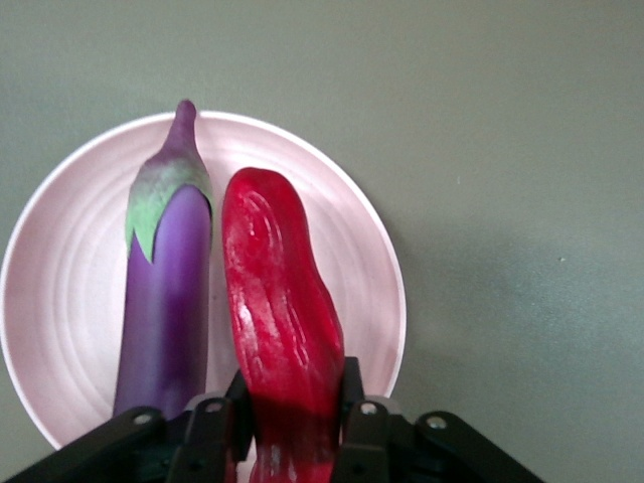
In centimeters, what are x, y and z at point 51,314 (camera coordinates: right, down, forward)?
(-14.4, 3.6, 20.3)

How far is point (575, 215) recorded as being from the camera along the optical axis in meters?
0.21

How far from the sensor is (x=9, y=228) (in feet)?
0.70

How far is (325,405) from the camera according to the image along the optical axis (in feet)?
0.41

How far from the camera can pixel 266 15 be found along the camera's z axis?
206mm

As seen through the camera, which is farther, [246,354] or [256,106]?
[256,106]

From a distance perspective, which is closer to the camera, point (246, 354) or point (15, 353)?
point (246, 354)

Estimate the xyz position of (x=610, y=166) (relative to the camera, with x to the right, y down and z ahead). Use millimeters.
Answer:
(154, -43, 209)

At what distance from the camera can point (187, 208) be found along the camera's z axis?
0.17 m

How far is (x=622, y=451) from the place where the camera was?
0.720 feet

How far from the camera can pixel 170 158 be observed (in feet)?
0.55

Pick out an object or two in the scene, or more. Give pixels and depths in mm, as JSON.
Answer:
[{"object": "glossy purple eggplant", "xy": [166, 292], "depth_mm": 162}, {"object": "pale pink plate", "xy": [64, 271], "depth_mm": 203}]

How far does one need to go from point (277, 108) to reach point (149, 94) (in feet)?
0.23

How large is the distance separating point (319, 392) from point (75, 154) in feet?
0.52

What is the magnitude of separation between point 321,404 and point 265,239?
0.179 ft

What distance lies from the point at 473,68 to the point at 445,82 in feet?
0.05

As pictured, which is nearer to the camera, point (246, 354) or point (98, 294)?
point (246, 354)

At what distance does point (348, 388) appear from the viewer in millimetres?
133
